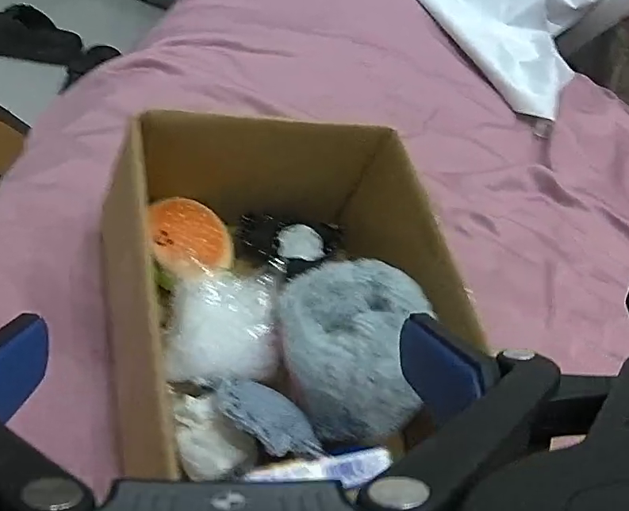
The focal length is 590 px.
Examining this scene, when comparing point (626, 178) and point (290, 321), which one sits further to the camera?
point (626, 178)

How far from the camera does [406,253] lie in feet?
1.09

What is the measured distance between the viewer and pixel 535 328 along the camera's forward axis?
41.2cm

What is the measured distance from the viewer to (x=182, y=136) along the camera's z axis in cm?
30.3

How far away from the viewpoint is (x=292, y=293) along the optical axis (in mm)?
306

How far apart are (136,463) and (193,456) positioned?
0.089 ft

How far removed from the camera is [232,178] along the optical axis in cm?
33.9

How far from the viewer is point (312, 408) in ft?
0.93

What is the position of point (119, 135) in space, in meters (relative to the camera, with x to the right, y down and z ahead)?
(-0.134, -0.082, 0.387)

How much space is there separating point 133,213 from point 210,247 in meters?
0.07

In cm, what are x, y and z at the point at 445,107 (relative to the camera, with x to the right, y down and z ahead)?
(12.8, -13.8, 54.5)

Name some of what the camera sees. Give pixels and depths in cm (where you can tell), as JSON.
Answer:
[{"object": "orange burger plush", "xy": [189, 236], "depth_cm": 32.1}, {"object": "open cardboard box", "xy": [128, 238]}, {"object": "white wrapped plush", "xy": [221, 325], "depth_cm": 29.4}, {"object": "black-and-white toy", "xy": [293, 242], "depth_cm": 35.9}, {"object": "grey fluffy plush", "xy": [348, 325], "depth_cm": 28.5}, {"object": "pink bed", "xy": [590, 206], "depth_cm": 52.6}]

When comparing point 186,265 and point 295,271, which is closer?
point 186,265

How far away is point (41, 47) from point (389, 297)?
102.4 centimetres

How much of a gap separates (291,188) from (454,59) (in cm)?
34.3

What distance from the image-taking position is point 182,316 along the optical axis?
0.977ft

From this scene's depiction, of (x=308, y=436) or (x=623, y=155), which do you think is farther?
(x=623, y=155)

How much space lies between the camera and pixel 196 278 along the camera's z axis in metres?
0.31
